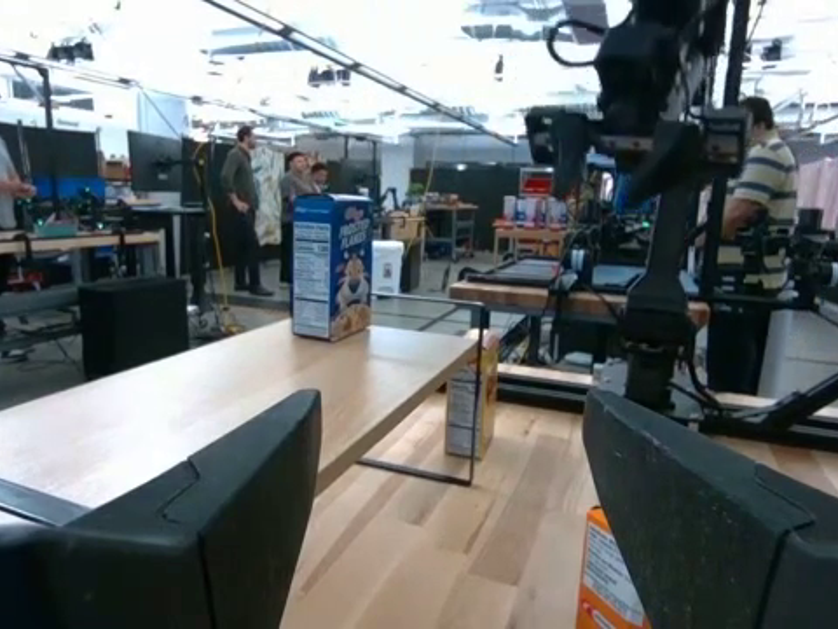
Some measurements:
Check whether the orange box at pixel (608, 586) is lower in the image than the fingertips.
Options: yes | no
yes
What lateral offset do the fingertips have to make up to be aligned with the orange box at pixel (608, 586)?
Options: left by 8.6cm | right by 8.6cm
right by 8.6cm
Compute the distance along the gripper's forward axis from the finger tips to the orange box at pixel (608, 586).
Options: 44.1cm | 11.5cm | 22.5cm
11.5cm
